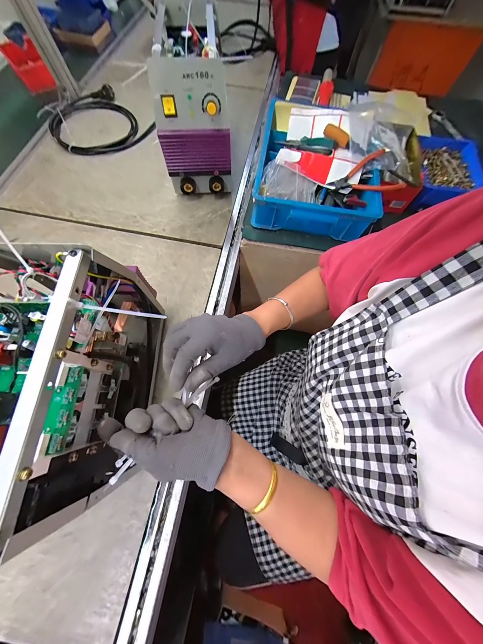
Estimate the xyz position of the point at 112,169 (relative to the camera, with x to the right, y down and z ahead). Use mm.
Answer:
(-372, -439, 617)

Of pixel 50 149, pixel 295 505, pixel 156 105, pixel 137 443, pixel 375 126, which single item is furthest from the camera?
pixel 50 149

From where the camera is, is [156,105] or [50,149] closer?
[156,105]

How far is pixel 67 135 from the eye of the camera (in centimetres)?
60.0

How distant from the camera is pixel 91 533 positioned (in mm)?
329

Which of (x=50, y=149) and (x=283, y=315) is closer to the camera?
(x=283, y=315)

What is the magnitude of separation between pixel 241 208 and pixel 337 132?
288mm

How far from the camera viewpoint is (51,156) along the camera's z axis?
0.60 meters

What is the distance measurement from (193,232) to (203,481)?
1.684 ft

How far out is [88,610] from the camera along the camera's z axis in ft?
0.99

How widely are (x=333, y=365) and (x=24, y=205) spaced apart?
2.664ft

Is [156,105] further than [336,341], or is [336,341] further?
[156,105]

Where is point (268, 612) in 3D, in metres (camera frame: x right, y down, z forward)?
(0.072, 0.757, 0.559)

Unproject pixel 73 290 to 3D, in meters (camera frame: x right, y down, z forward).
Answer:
(-0.175, -0.033, 0.223)

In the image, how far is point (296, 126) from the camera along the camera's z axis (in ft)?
1.94

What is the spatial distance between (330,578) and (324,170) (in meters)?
0.75

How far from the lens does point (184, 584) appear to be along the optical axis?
57.0 cm

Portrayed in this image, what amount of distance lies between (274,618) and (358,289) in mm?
850

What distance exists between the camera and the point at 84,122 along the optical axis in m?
0.66

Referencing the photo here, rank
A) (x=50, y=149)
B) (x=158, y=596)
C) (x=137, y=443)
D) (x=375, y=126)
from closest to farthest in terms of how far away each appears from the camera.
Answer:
(x=137, y=443), (x=158, y=596), (x=375, y=126), (x=50, y=149)

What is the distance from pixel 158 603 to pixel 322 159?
2.920 feet

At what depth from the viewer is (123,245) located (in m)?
0.53

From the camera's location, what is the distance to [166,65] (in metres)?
0.37
